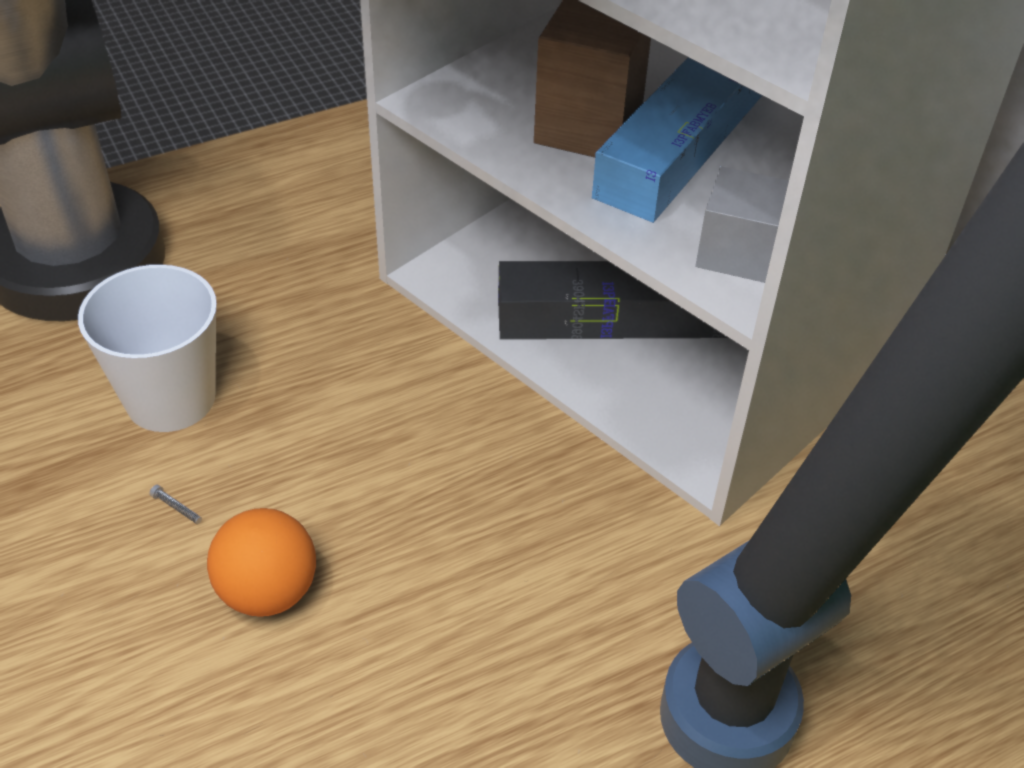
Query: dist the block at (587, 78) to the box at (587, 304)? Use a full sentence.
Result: distance from the block at (587, 78) to the box at (587, 304) is roughly 18.7 cm
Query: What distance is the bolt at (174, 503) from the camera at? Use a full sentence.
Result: The z-distance from the camera to the bolt at (174, 503) is 83.8 cm.
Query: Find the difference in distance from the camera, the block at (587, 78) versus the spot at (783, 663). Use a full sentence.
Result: The block at (587, 78) sits deeper in the scene than the spot at (783, 663), by 13.4 cm.
